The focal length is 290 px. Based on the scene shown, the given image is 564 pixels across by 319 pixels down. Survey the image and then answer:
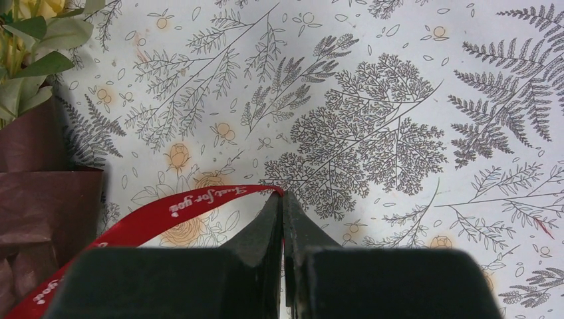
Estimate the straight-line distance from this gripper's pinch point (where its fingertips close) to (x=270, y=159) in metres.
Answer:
0.082

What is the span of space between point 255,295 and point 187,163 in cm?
20.1

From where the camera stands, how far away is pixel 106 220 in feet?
0.827

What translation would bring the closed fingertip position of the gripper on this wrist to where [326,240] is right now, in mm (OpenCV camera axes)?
(13, 4, -65)

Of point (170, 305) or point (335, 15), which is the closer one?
point (170, 305)

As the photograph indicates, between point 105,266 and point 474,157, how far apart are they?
0.784 feet

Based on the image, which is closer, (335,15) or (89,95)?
(335,15)

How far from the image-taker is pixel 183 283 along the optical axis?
0.031m

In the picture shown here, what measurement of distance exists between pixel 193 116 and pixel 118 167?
0.082 meters

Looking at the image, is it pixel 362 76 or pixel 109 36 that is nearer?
pixel 362 76

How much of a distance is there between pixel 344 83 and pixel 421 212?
114mm

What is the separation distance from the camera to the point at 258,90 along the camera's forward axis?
22.3cm

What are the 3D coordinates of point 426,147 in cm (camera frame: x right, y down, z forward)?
(10.5, -1.1, 21.3)

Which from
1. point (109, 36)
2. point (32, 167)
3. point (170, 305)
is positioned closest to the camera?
point (170, 305)

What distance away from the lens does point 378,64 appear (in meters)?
0.210

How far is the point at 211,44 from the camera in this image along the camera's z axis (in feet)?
0.734

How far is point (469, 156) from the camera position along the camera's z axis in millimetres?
210

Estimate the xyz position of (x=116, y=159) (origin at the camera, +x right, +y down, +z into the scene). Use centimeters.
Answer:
(-14.4, -0.3, 24.4)

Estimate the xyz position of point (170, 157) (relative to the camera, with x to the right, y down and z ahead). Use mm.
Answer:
(-95, -5, 238)

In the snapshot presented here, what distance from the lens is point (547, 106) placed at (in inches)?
7.86

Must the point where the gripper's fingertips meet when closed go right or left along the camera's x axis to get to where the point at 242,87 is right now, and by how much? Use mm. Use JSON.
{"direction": "left", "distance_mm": 32}

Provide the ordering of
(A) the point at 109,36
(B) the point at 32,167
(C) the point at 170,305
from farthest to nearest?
(A) the point at 109,36 → (B) the point at 32,167 → (C) the point at 170,305

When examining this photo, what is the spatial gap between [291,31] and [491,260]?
23.0 cm

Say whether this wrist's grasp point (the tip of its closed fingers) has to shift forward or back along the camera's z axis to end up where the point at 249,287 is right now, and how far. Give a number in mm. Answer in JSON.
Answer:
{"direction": "back", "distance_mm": 103}

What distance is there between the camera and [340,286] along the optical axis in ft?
0.100

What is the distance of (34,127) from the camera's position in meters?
0.212

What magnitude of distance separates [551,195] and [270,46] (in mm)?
233
